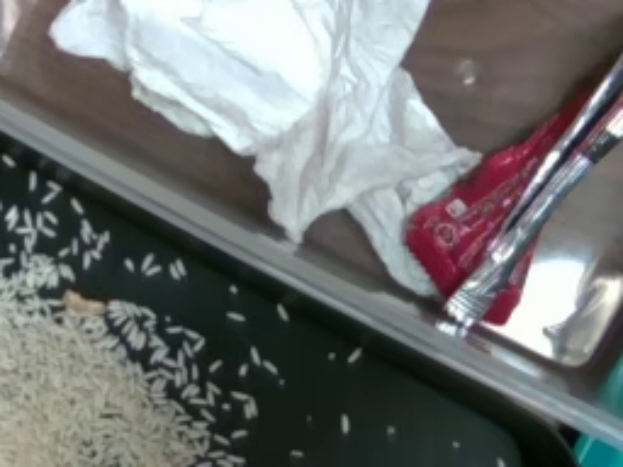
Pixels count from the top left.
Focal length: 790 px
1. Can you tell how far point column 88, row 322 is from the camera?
About 29.2 centimetres.
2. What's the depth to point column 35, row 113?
About 29.9 centimetres.
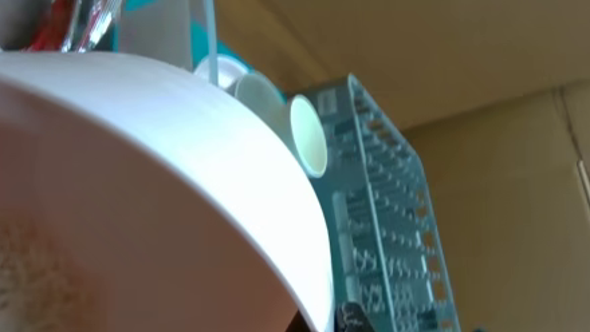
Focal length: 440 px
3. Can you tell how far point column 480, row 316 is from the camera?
About 103.9 centimetres.
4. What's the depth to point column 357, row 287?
About 51.4 centimetres.
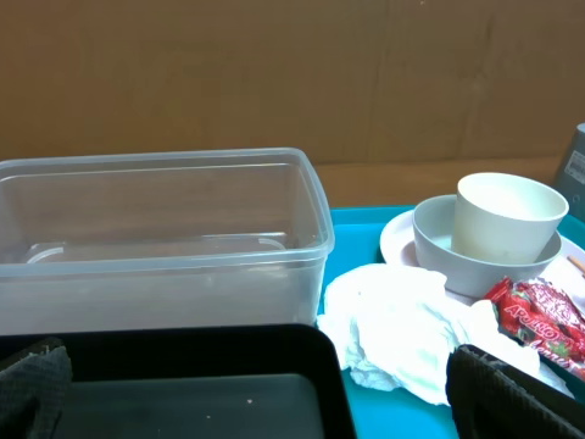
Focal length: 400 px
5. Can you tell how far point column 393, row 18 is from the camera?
About 52.8 centimetres.
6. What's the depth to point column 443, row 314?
About 26.8 centimetres.
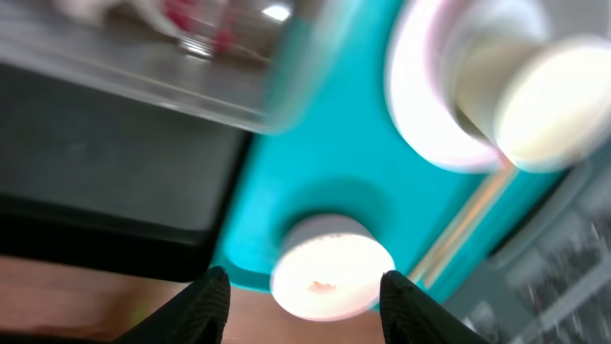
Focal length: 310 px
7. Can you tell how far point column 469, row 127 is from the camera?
About 22.7 centimetres.
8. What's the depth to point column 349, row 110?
About 26.6 centimetres.
